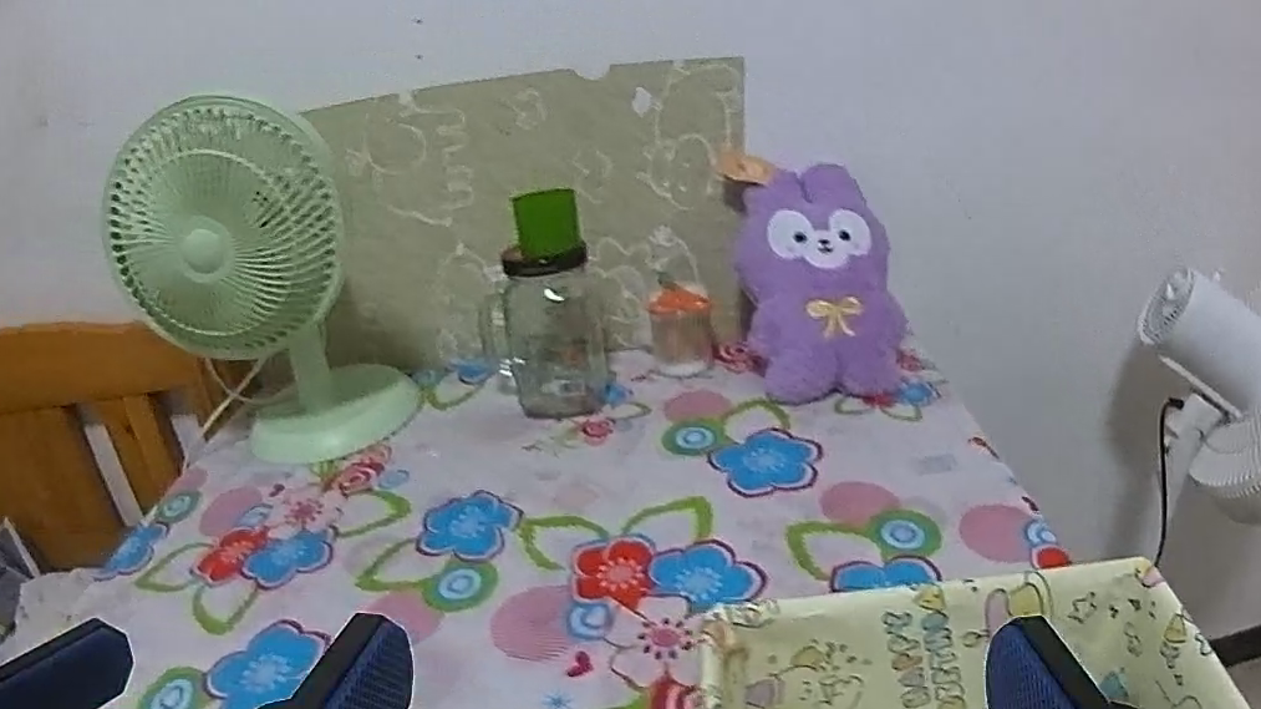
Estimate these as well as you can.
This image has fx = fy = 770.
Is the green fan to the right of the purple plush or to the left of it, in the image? Left
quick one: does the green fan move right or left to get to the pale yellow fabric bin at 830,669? Right
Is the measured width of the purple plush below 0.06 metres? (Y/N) N
